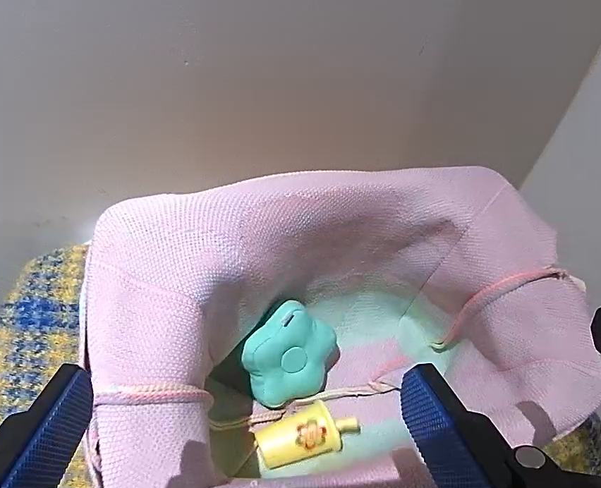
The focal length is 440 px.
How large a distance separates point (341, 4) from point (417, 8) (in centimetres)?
6.7

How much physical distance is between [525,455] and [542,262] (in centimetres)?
21.5

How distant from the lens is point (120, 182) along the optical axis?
356 millimetres

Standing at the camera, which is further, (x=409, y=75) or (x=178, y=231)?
(x=409, y=75)

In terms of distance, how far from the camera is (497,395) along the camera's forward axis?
22.8 cm

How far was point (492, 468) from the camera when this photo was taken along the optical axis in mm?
71

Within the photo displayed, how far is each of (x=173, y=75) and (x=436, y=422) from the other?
28.4cm

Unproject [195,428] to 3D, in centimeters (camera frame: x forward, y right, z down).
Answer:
(17.8, -4.6, 8.3)

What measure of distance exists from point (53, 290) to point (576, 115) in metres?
0.517

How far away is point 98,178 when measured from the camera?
344 mm

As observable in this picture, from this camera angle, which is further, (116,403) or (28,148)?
(28,148)

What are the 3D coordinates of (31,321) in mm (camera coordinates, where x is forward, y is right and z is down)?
(325, -237, 70)

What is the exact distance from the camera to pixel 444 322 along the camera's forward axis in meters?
0.318

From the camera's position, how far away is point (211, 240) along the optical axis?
24.3cm

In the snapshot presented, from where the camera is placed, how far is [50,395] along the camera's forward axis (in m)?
0.084

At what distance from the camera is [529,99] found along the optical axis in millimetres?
389

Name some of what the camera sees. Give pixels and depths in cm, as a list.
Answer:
- teal flower cushion (288, 363): 29.2 cm
- yellow plaid cloth (40, 338): 31.8 cm
- pink fabric basket (499, 226): 26.2 cm

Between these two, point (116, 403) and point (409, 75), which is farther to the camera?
point (409, 75)
